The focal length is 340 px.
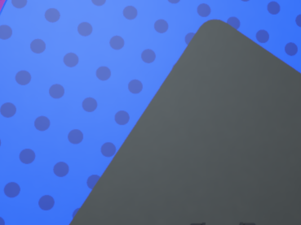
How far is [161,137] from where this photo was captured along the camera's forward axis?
0.194 meters

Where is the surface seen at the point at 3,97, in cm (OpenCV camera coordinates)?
(-8.0, -0.9, 19.5)

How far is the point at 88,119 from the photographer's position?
19.5 centimetres

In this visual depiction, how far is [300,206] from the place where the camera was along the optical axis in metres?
0.192

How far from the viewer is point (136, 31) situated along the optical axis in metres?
0.198

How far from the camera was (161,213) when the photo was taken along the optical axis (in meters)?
0.191

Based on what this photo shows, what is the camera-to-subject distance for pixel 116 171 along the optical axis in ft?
0.630

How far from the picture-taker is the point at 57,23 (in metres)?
0.198

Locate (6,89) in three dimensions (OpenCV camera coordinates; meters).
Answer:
(-0.079, -0.013, 0.195)

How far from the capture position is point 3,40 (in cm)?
19.7

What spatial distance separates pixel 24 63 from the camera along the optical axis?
0.196 m
